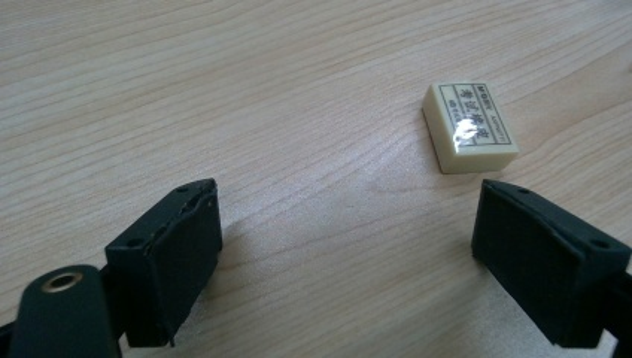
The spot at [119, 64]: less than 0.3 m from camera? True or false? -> true
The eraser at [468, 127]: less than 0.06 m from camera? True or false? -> false
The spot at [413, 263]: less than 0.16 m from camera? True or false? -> true
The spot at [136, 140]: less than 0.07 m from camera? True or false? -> false
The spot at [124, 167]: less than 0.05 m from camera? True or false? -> false
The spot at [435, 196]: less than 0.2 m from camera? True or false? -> true
